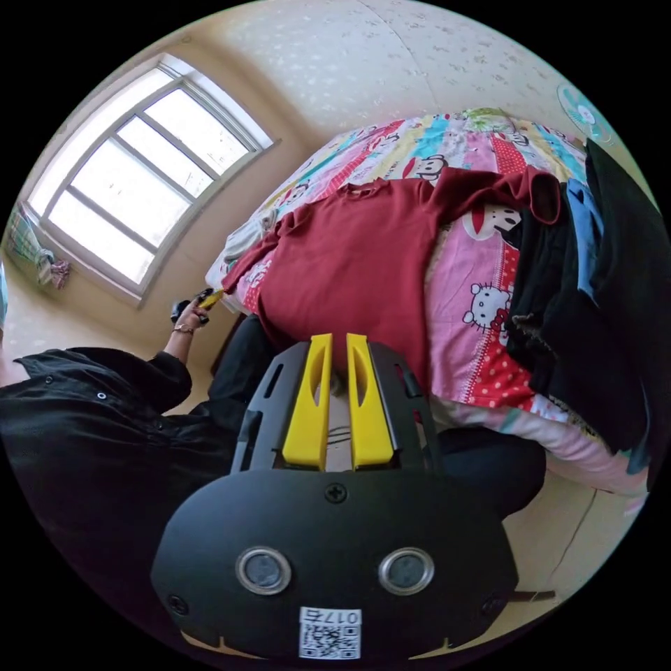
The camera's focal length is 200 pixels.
**Question:** Does the bed at (482, 307) appear deeper in the image than the red long sleeve shirt at (363, 258)?
**Answer:** No

**Question:** What's the camera's distance to point (372, 289), in centimeters? Tell me briefly.
**Answer:** About 37 centimetres from the camera.

**Question:** How far into the scene is point (286, 482), counting from the camera, in centimeters? Tell me briefly.
**Answer:** Estimated at 5 centimetres.

**Question:** Give the depth of point (210, 192) relative to the camera. (Unit: centimeters) Tell me briefly.
**Answer:** Maybe 114 centimetres.

